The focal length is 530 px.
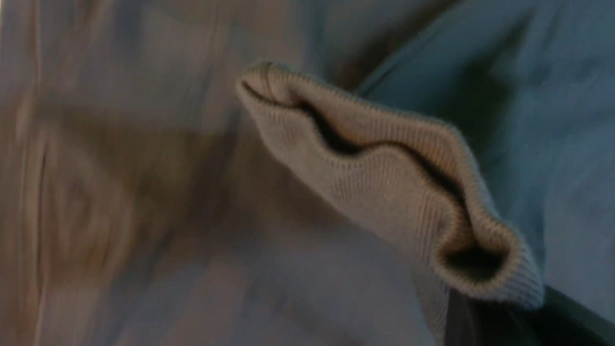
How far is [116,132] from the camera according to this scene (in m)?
0.233

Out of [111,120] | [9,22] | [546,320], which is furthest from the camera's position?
[111,120]

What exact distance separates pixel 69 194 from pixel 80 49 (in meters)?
0.061

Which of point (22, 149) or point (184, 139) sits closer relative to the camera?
point (22, 149)

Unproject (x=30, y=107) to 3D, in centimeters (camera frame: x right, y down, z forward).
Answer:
(-11.1, -2.6, 21.3)

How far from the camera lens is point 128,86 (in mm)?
231

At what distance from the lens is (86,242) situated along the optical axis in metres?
0.234

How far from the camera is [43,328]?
0.763ft

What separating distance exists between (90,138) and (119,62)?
35mm

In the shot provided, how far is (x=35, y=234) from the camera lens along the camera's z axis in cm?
22.3

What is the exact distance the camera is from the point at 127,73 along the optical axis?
0.229 meters

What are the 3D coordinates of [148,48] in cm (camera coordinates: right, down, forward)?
(-6.9, -5.4, 23.1)

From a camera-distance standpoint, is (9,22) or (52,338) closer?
(9,22)

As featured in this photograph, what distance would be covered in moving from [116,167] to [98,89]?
3.4 cm

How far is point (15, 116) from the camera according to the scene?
0.689 feet

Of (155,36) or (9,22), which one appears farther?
(155,36)

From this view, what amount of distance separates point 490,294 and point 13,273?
0.200m

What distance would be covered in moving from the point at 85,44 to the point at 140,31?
2.3 cm

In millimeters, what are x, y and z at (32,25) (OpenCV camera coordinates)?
(-107, -57, 206)

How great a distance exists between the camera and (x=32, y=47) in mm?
209

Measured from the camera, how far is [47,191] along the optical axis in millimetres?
222

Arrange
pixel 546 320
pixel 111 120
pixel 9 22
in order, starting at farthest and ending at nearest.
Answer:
1. pixel 111 120
2. pixel 9 22
3. pixel 546 320

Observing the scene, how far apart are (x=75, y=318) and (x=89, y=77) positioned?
10.8 cm
